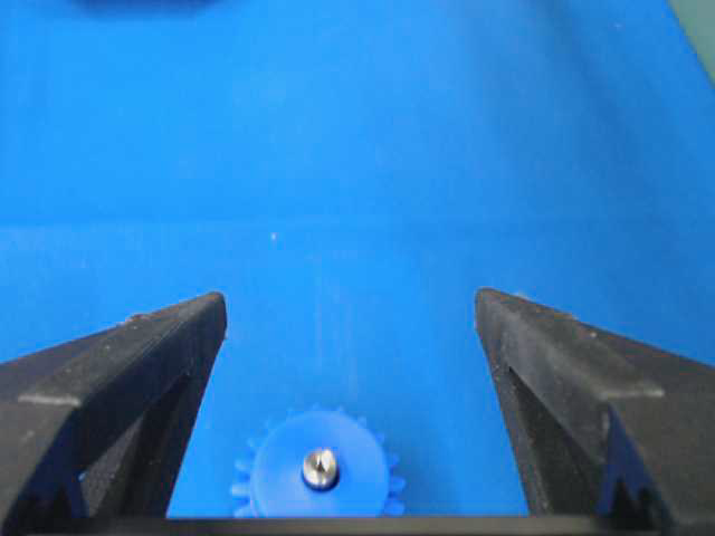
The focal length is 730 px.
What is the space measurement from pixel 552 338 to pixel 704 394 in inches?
1.01

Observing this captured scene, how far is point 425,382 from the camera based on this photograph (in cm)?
32.2

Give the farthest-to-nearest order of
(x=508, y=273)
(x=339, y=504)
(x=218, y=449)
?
(x=508, y=273), (x=218, y=449), (x=339, y=504)

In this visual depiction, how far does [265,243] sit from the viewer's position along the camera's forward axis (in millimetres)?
354

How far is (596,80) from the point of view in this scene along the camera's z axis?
445 millimetres

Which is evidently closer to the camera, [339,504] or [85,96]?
[339,504]

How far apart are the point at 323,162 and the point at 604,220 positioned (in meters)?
0.152

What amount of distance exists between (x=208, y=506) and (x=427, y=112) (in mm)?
247

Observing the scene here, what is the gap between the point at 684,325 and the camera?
13.90 inches

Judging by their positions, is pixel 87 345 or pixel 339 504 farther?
pixel 339 504

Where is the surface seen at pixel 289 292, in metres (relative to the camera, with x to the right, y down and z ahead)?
(-0.030, 0.006, 0.341)

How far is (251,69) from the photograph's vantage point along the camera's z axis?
1.379 feet

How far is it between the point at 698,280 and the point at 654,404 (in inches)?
12.43

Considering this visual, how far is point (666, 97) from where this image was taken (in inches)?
17.45

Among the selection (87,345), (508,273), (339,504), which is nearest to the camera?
(87,345)

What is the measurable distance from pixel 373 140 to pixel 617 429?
12.97 inches

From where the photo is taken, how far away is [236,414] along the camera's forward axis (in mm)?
305

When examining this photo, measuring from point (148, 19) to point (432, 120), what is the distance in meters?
0.183

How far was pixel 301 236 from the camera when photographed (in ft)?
1.176

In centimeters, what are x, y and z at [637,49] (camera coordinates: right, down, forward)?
(18.3, -14.7, 46.7)

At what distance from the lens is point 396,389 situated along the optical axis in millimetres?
319

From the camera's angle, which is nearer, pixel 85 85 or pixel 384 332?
pixel 384 332

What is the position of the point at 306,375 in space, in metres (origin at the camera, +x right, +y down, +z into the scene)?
(-0.020, 0.043, 0.318)
